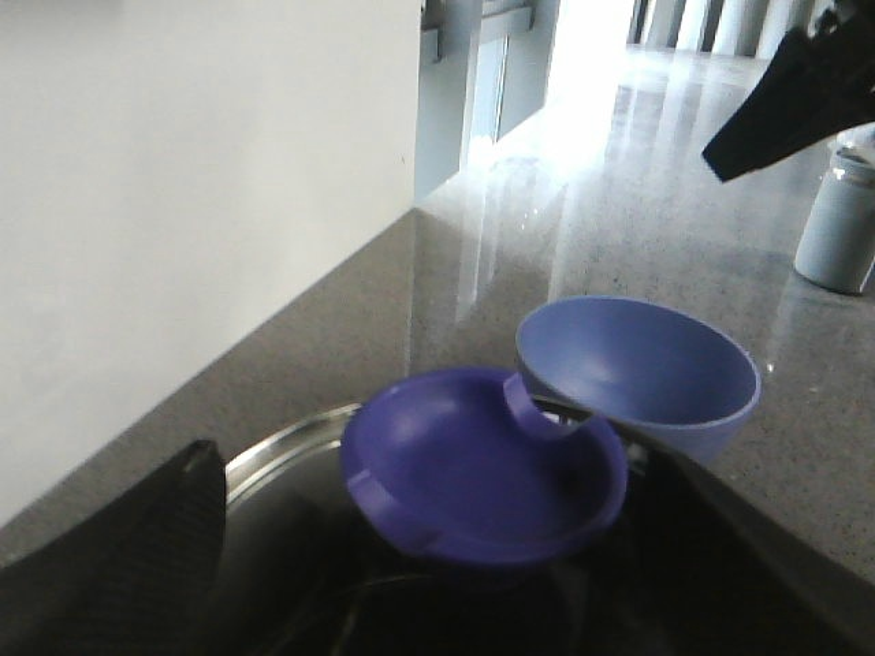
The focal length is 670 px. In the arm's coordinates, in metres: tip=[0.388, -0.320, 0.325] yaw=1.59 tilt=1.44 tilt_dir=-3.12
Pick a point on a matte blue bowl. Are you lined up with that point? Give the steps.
Matte blue bowl: pixel (460, 472)
Spot straight below the gripper: (433, 569)
Gap right in the picture ≈ 0.006 m
Gap up in the picture ≈ 0.029 m
Picture right, in the arm's axes = (cos(yaw), sin(yaw)) = (cos(1.59), sin(1.59)) = (-0.019, 1.000)
Picture up, in the arm's axes = (-sin(yaw), cos(yaw)) = (-1.000, -0.019)
Move = gap right * picture right + gap up * picture up = 0.006 * (-0.019, 1.000) + 0.029 * (-1.000, -0.019) = (-0.029, 0.005) m
New position = tip + move = (0.388, -0.320) + (-0.029, 0.005) = (0.359, -0.315) m
Length of the move = sqrt((-0.029)^2 + 0.005^2) = 0.029 m
Lined up (within 0.02 m)? 0.029 >= 0.02, so no
